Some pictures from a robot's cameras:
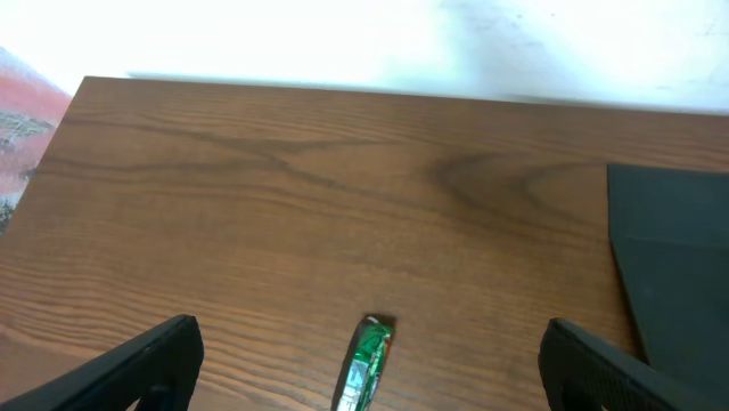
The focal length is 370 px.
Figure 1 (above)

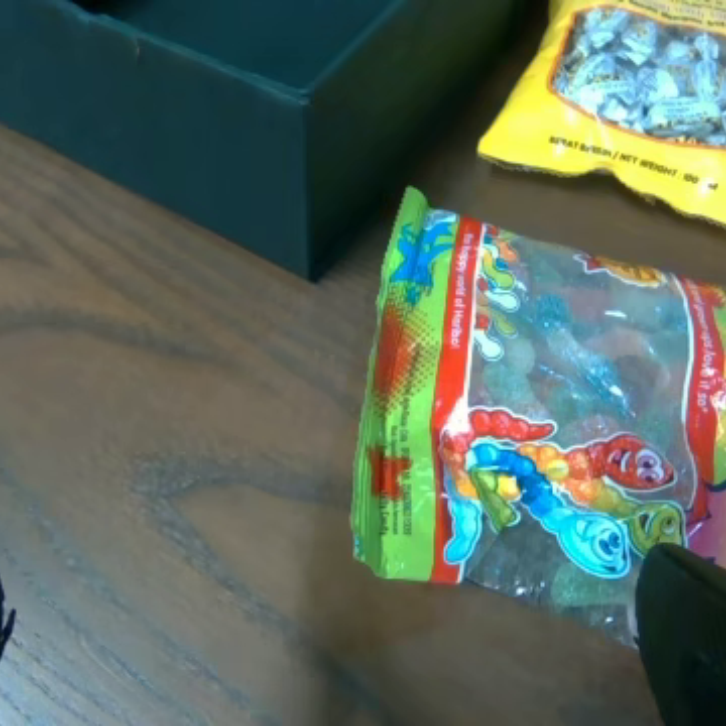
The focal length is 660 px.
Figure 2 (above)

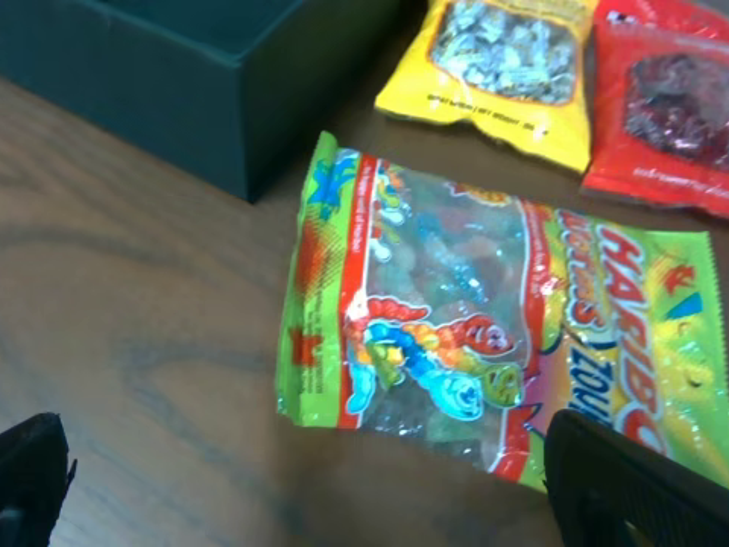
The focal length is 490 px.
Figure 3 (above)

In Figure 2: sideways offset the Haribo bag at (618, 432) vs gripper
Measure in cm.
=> Laterally, the Haribo bag at (618, 432) lies away from the gripper tips by 8.5 cm right.
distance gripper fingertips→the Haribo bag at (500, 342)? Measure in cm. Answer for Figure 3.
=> The Haribo bag at (500, 342) lies roughly 11.3 cm from the fingertips.
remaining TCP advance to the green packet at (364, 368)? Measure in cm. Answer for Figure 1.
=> Measured along the approach axis, the fingertips are short of the green packet at (364, 368) by 15.4 cm.
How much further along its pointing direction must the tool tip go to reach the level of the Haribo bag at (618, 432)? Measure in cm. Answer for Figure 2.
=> The forward offset of the Haribo bag at (618, 432) from the gripper's fingertips along the tool axis is 8.4 cm.
